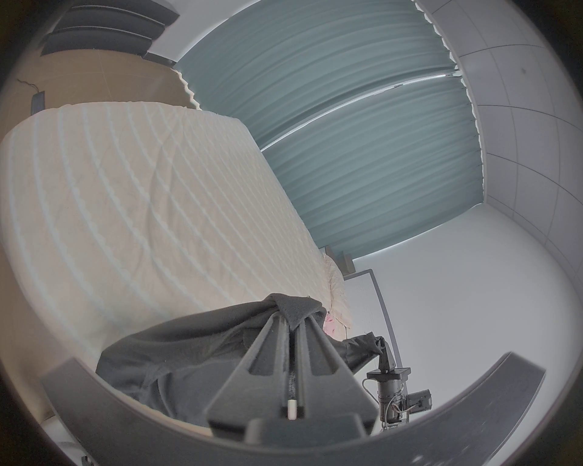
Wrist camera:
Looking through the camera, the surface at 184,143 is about 0.475 metres away.
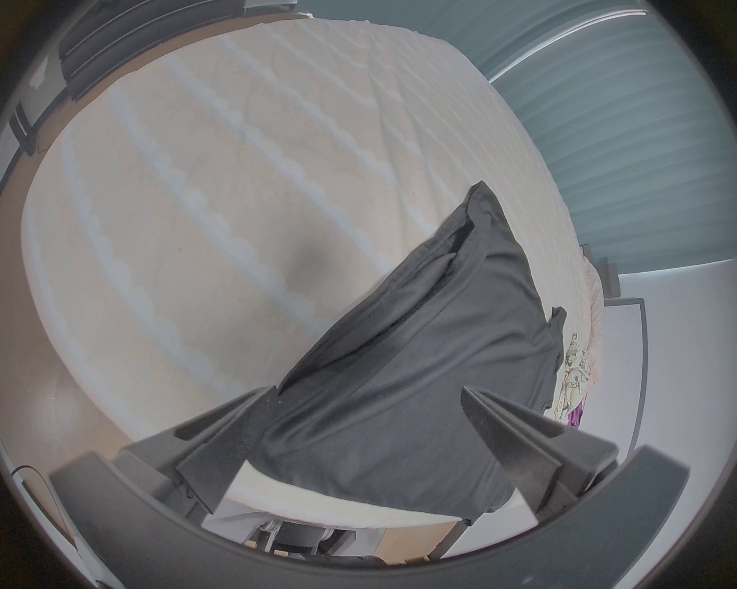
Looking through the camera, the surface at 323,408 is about 0.133 metres away.
